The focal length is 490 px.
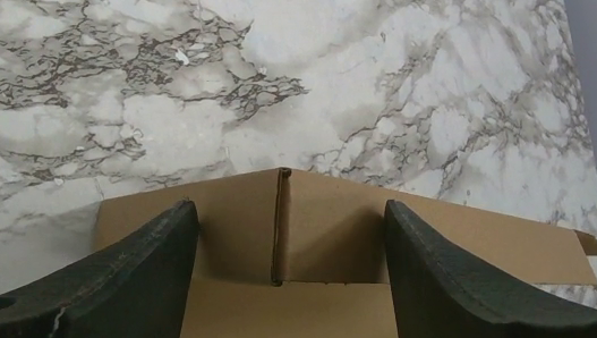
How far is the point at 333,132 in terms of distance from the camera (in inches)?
13.24

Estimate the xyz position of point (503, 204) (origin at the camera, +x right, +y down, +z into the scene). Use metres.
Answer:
(0.207, 0.036, 0.491)

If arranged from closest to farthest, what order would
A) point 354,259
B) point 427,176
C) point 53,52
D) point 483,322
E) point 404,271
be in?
point 483,322, point 404,271, point 354,259, point 53,52, point 427,176

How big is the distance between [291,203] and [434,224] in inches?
2.53

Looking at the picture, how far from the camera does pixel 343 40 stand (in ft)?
1.162

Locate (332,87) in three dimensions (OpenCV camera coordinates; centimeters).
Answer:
(2.4, -5.7, 34.1)

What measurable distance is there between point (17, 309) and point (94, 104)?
0.580 ft

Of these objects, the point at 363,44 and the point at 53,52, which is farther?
the point at 363,44

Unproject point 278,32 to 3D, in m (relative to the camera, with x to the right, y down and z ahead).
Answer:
(-0.013, -0.088, 0.313)

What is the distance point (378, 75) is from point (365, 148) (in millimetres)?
62

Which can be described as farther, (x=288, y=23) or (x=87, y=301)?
(x=288, y=23)

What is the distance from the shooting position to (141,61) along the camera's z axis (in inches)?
9.77

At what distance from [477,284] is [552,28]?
2.218 ft

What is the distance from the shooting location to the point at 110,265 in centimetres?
9.4

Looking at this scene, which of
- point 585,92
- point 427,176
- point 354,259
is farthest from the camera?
point 585,92

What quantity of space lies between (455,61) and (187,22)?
0.935 ft

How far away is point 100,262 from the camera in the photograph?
9.6 centimetres

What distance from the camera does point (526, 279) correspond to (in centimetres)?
20.6

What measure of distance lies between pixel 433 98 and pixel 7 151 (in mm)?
329

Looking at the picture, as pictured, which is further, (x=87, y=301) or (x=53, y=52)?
(x=53, y=52)

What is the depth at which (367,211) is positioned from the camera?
0.478ft

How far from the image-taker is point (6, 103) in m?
0.206

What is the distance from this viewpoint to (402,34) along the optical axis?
1.331ft
